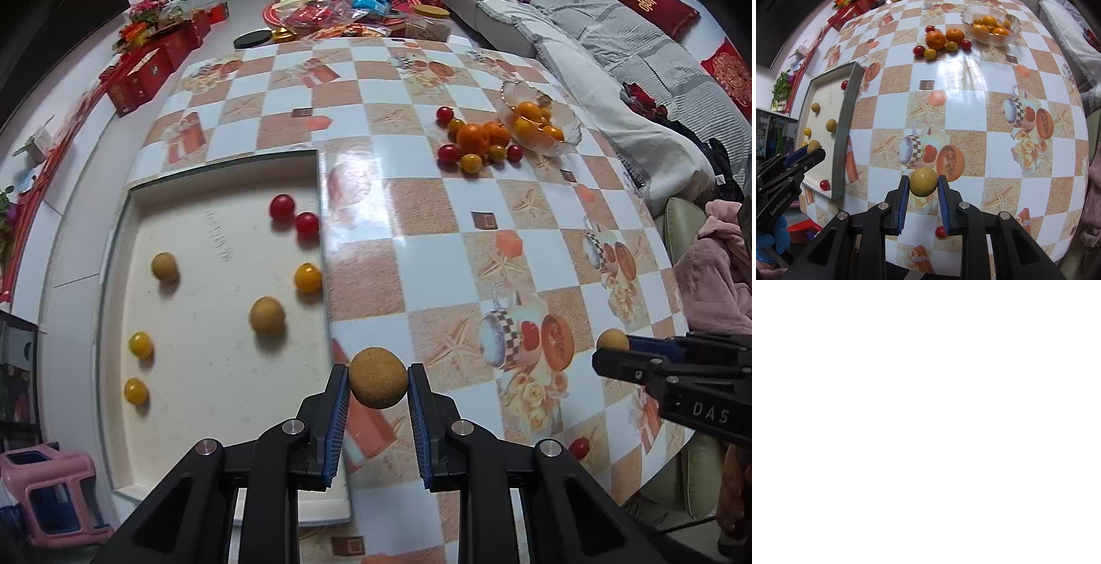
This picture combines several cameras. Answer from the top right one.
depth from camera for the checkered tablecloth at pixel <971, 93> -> 0.204 m
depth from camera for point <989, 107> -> 0.194 m
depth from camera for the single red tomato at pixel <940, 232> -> 0.165 m
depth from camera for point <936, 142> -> 0.204 m
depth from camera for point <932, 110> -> 0.213 m
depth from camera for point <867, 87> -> 0.252 m
